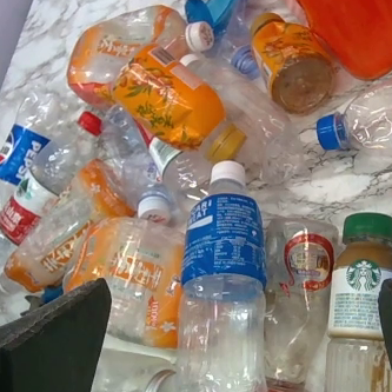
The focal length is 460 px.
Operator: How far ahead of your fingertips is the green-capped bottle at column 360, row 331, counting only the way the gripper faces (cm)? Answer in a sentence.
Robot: Counting only the direction the gripper points, the green-capped bottle at column 360, row 331 is ahead of the jaw tips by 7 centimeters.
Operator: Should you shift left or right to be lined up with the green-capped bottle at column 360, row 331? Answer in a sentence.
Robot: Relative to the end effector, the green-capped bottle at column 360, row 331 falls on the right.
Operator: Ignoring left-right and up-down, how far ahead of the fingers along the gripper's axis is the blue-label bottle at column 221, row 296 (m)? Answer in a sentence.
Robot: In the gripper's forward direction, the gap from the tips to the blue-label bottle at column 221, row 296 measures 0.10 meters.
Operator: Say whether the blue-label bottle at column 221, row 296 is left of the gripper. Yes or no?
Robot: yes
